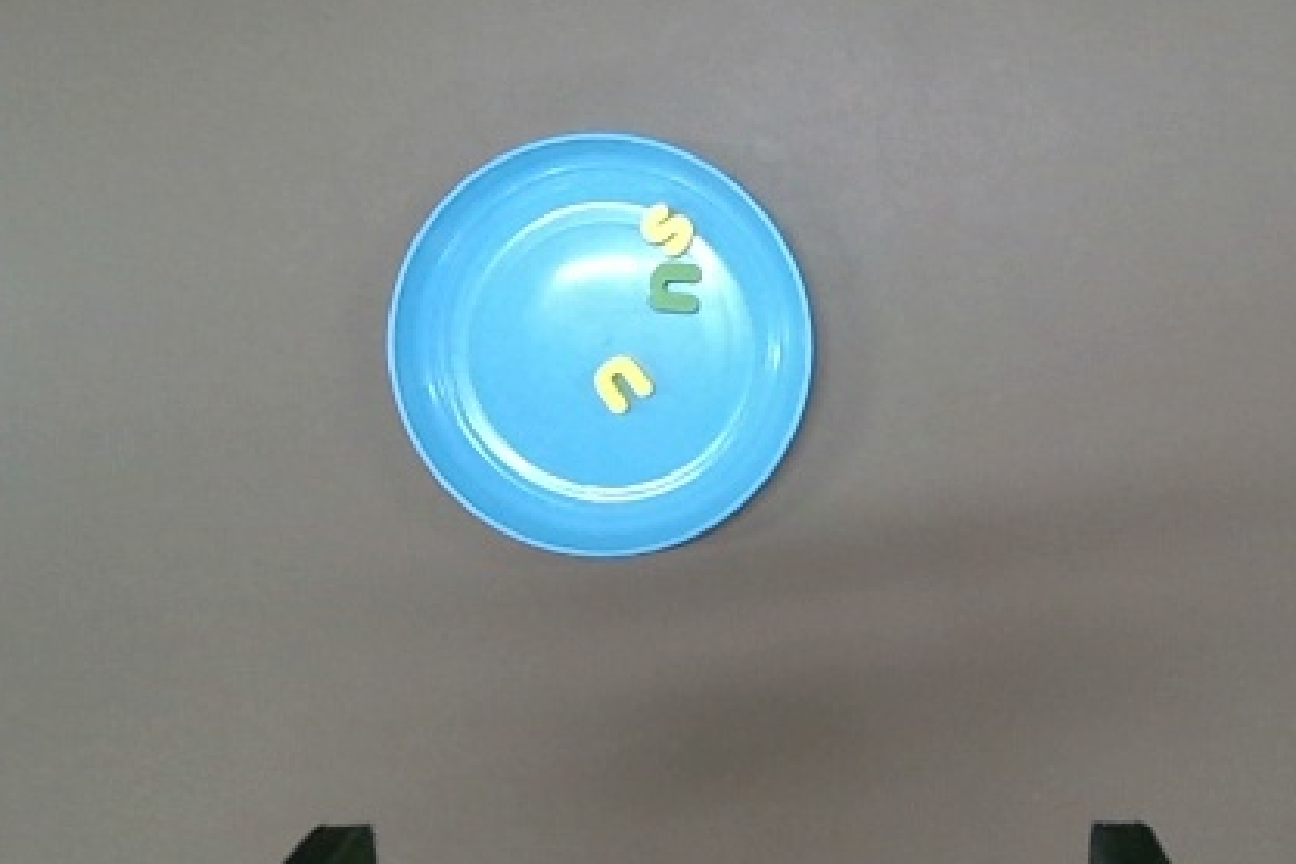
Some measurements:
Is the blue plate's width under 0.1 m? Yes or no?
no
Quick one: depth of the blue plate? Round it.
0.58 m
